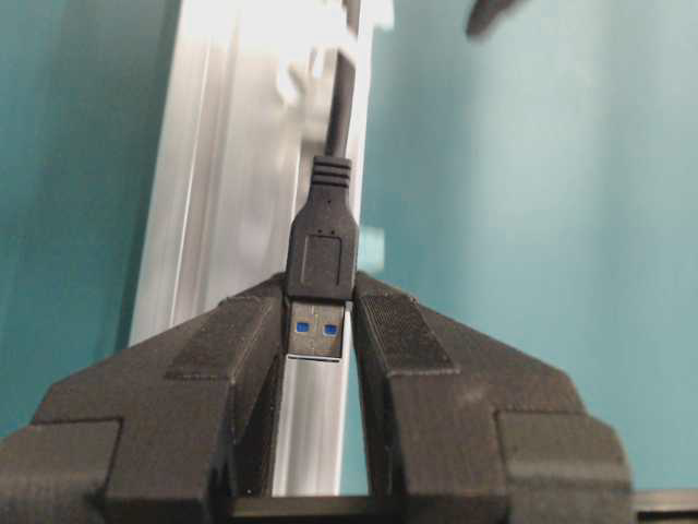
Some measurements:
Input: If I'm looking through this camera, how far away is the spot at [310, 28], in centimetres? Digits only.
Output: 22.2
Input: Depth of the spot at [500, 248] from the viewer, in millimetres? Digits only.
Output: 230
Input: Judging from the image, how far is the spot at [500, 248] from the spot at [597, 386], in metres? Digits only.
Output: 0.054
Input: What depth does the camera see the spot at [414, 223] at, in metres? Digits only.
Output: 0.230
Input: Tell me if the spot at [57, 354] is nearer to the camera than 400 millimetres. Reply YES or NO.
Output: YES
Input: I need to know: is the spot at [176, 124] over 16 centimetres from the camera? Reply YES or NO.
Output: YES
